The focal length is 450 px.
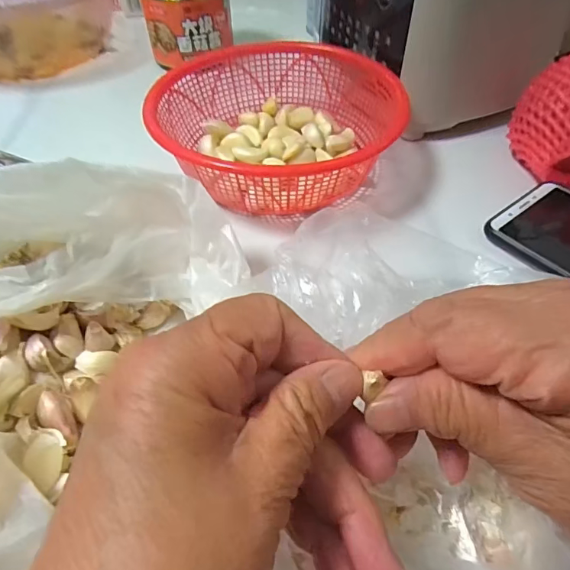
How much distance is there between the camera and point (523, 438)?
12.6 centimetres

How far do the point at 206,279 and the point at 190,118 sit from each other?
0.176 meters

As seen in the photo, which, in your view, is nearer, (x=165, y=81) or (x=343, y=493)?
(x=343, y=493)

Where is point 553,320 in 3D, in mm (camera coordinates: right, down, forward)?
(69, 9, 117)

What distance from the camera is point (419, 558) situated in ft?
0.557

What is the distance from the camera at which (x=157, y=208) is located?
253 mm

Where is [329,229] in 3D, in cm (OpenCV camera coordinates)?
(2.2, -2.7, 22.1)

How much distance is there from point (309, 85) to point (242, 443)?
0.335 meters

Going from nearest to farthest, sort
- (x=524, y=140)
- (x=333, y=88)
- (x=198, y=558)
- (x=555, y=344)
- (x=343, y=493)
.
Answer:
(x=198, y=558)
(x=555, y=344)
(x=343, y=493)
(x=524, y=140)
(x=333, y=88)

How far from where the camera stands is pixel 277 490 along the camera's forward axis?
109 mm

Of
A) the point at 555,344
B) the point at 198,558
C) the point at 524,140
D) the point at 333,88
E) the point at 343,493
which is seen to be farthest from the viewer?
the point at 333,88

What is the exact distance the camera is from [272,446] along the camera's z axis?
0.115 meters

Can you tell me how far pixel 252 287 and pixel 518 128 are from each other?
0.776 feet

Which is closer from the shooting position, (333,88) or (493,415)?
(493,415)

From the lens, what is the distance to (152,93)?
12.25 inches

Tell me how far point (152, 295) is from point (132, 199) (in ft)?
0.183

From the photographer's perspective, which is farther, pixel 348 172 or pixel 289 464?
pixel 348 172

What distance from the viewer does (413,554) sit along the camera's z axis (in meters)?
0.171

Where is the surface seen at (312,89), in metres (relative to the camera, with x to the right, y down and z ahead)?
(0.023, -0.162, 0.377)

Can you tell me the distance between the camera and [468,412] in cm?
12.9

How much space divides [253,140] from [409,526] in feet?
0.936

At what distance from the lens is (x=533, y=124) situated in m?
0.313

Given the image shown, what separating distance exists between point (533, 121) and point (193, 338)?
30.4 cm
